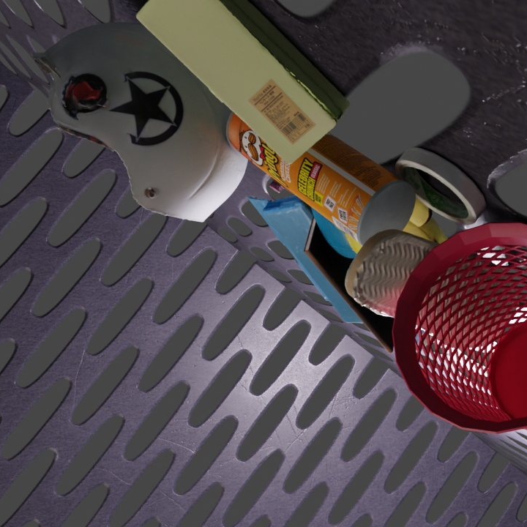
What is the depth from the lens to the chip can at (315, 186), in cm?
69.1
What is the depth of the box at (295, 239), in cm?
99.2
